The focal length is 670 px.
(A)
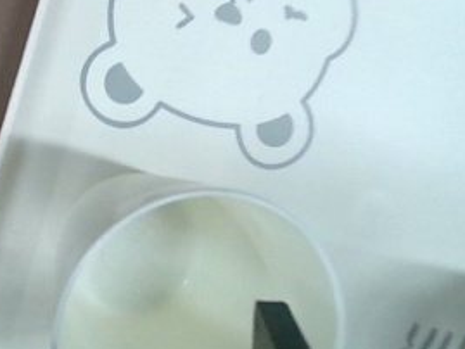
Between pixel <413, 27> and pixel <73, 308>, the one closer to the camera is pixel <73, 308>.
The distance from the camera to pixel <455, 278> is 12 in.
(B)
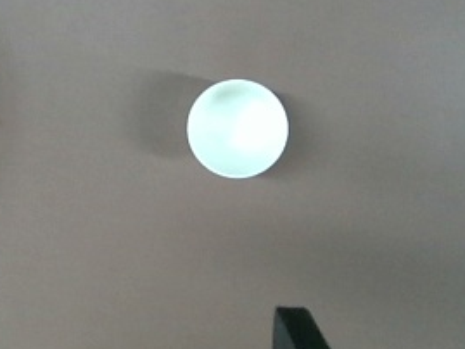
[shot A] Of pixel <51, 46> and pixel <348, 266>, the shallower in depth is pixel <51, 46>.
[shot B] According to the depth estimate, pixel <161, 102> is 24 in from the camera.
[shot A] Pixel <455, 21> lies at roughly 11 in from the camera.
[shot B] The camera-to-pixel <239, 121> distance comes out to 22 in.
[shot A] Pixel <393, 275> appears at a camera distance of 12 in.
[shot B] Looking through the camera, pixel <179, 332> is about 25 in away.
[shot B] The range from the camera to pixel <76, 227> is 24 in.
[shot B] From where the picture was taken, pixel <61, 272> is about 25 in away.
